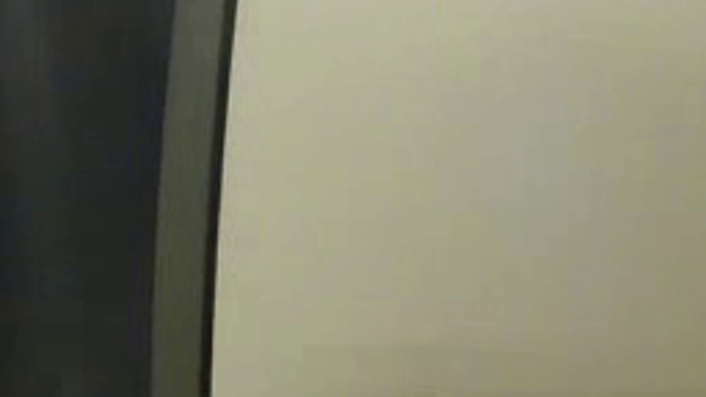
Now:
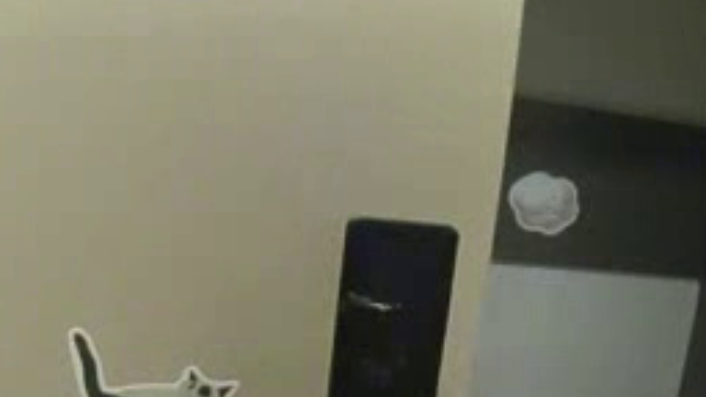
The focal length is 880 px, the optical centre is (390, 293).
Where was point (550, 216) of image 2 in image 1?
out of view
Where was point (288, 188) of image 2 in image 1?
out of view
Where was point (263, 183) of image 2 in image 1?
out of view
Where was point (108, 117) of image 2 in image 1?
[688, 220]
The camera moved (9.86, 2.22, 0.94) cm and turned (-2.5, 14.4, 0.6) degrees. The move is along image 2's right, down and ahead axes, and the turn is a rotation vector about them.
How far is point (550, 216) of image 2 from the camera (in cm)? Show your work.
In image 1: out of view, so can't triangulate
Depth ≈ 55.0 cm
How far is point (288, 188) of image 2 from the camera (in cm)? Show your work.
In image 1: out of view, so can't triangulate
Depth ≈ 24.2 cm
